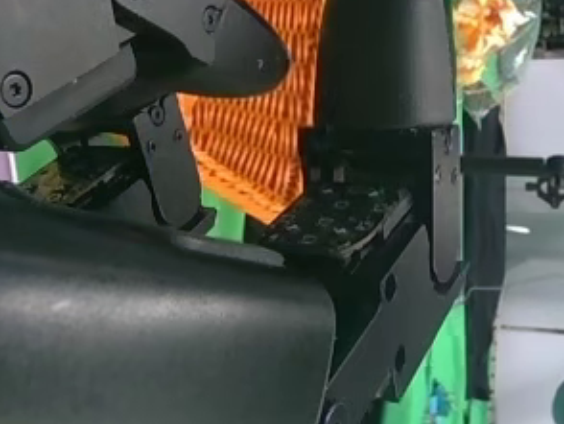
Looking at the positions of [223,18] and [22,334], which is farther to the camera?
[223,18]

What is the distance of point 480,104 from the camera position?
1132 mm

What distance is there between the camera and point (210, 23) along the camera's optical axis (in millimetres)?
138

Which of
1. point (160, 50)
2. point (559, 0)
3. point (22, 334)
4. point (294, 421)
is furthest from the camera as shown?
point (559, 0)

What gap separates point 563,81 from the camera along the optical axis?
1963 mm

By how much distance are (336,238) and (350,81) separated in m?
0.035

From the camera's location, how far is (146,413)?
8.2 centimetres

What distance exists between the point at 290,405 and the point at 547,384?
1.889 m

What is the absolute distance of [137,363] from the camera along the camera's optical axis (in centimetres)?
8.1

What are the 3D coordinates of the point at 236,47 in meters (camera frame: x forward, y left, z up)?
(0.149, 0.009, 0.033)

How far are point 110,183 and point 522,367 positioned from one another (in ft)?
6.072

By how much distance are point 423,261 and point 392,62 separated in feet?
0.128

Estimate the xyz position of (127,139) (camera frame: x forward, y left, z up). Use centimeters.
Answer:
(15.8, 3.2, 1.5)

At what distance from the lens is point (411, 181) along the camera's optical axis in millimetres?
142

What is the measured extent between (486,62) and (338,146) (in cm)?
96.8

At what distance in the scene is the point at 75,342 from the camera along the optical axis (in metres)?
0.075

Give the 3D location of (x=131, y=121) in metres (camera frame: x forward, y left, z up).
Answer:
(0.153, 0.030, 0.018)

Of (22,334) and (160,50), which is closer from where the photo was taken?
(22,334)

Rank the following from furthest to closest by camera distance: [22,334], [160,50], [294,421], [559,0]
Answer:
[559,0]
[160,50]
[294,421]
[22,334]

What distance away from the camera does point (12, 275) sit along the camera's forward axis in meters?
0.072

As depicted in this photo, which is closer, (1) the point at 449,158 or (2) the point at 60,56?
(2) the point at 60,56

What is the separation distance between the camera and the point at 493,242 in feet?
4.426

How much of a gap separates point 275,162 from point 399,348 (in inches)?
14.76
